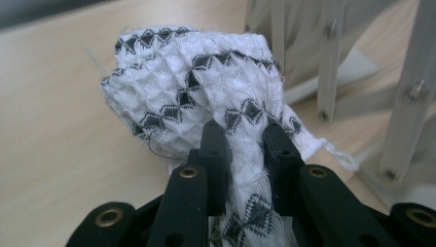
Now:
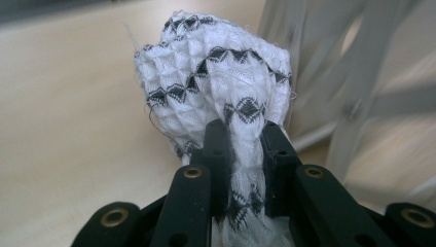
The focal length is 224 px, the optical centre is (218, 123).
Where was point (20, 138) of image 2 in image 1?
[51, 105]
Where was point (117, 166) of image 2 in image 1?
hidden
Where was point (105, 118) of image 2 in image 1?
hidden
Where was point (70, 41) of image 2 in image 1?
[83, 27]
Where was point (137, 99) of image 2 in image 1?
hidden
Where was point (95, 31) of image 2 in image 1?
[104, 17]
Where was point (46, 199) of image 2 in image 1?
[80, 149]
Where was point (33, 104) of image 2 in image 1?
[58, 79]
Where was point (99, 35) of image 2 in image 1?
[108, 20]
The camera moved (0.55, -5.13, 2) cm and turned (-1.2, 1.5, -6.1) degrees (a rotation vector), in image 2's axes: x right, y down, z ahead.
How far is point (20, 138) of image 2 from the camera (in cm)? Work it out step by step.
Same point in image 1: (51, 105)
Lens distortion: small
With the camera's turn undone = (51, 105) rotated by (1.2, -1.5, 6.1) degrees = (44, 81)
Parallax in y = 81 − 138 = -57 px
Pixels from centre = 81 − 123 = -42 px
Depth = (focal length × move down − pixels from centre × move ahead) ÷ parallax = (224 × (-5.13) − (-42) × 2) ÷ (-57) = (-1149.12 − (-84)) ÷ (-57) = -1065.12 ÷ (-57) = 18.7 cm
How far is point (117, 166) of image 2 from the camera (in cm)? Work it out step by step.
Same point in image 1: hidden, so can't triangulate
Estimated depth ≈ 18.6 cm
